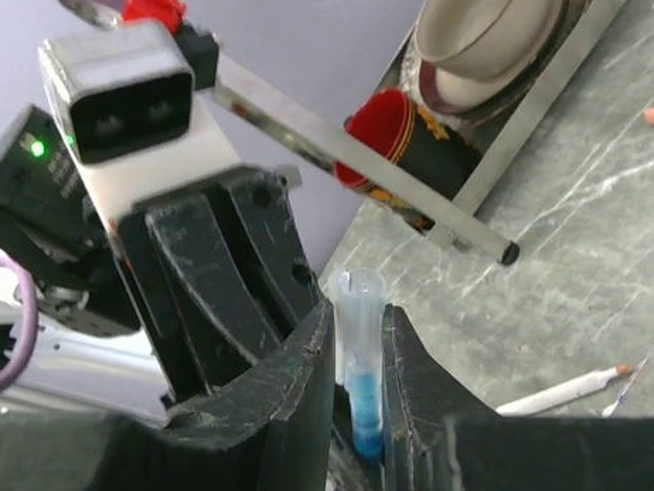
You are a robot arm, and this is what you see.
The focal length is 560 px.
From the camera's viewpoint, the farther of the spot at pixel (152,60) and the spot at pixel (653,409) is the spot at pixel (653,409).
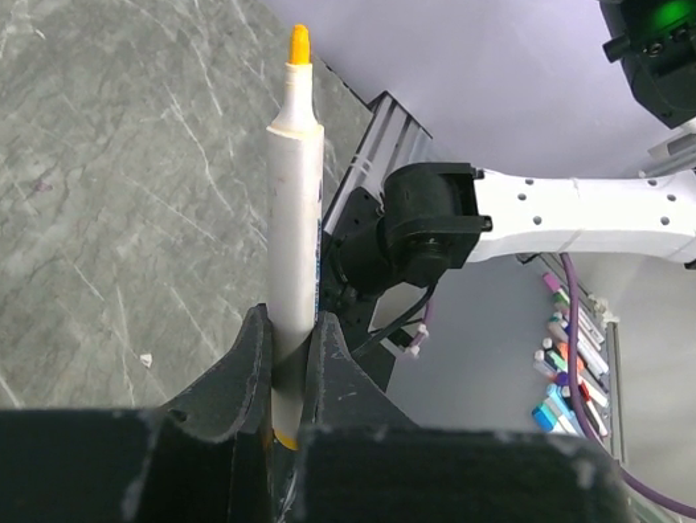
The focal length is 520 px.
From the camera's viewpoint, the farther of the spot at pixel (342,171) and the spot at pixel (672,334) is the spot at pixel (672,334).
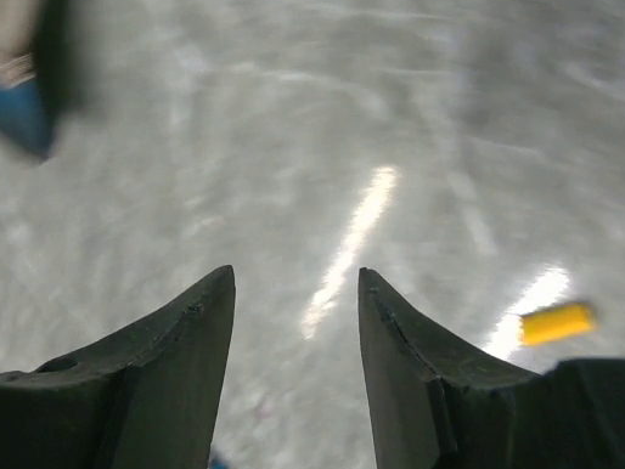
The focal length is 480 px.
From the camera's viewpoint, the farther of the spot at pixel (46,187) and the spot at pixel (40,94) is the spot at pixel (46,187).
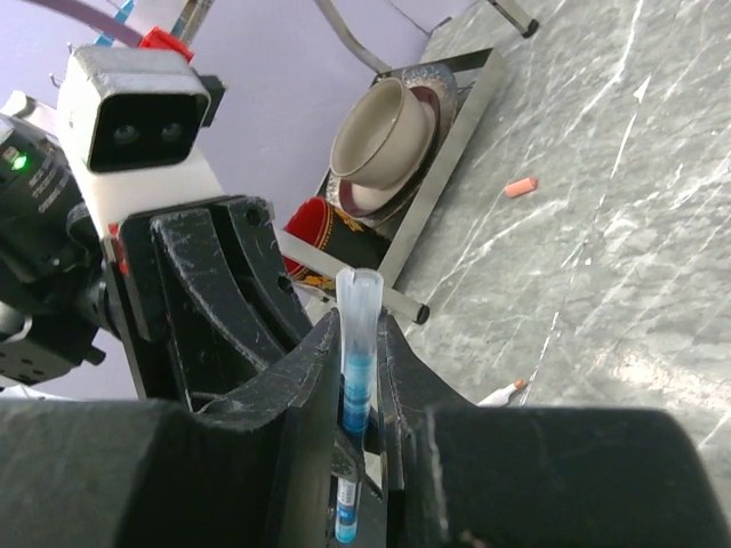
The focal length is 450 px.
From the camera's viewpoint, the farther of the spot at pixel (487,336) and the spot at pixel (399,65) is the spot at pixel (399,65).
